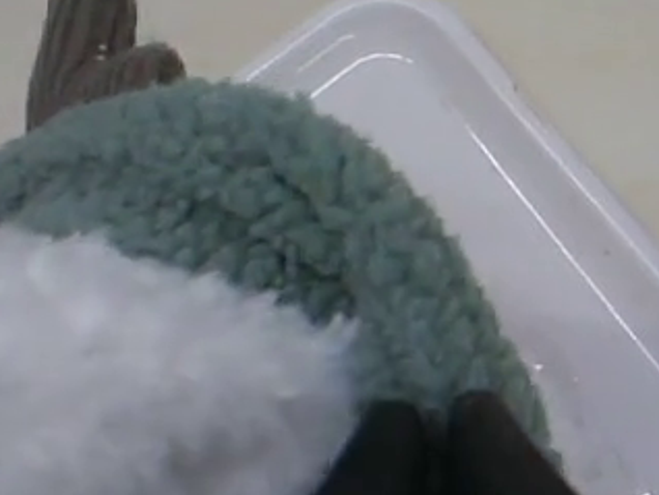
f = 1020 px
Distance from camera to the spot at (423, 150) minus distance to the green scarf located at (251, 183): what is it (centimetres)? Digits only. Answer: 16.6
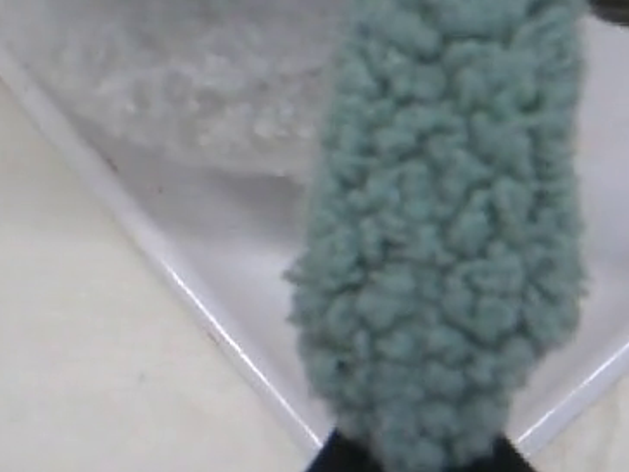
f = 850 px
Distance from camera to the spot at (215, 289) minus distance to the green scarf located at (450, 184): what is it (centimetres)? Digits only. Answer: 13.3
